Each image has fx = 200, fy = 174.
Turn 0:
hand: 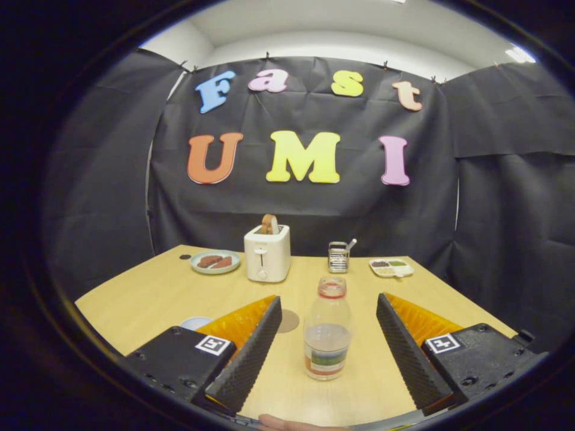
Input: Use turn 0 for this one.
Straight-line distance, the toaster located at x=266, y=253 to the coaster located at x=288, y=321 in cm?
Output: 23.5
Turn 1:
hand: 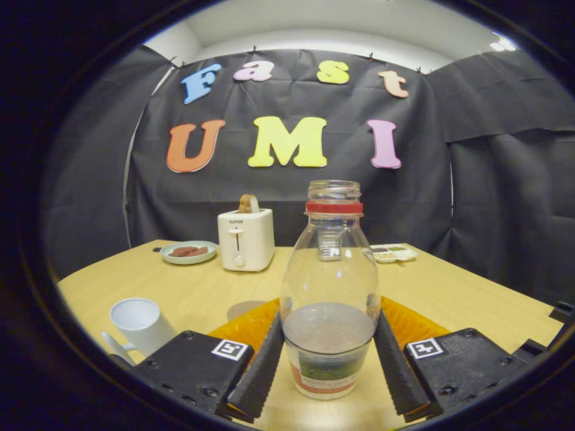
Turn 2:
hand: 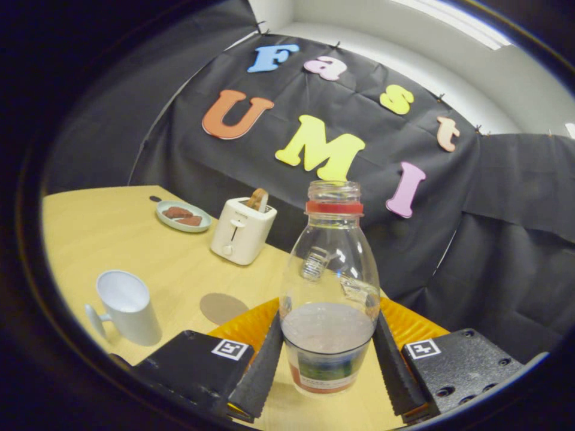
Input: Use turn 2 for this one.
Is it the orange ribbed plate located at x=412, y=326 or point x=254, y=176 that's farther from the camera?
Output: point x=254, y=176
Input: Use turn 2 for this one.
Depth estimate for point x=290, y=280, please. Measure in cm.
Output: 10.1
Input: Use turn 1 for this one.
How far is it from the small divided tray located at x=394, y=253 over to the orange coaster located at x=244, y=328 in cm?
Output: 55.0
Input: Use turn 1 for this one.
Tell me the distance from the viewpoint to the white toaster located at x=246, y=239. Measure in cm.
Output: 46.0
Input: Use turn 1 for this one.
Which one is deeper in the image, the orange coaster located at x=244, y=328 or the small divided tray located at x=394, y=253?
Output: small divided tray
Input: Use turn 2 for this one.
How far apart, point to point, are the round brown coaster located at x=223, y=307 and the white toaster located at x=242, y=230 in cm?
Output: 21.6
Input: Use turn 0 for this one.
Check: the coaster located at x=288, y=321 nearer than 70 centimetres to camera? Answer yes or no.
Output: Yes
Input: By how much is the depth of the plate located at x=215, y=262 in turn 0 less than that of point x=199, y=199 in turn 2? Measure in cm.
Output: 14.7
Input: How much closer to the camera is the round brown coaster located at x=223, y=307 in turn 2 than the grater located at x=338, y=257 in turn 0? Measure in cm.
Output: 33.0
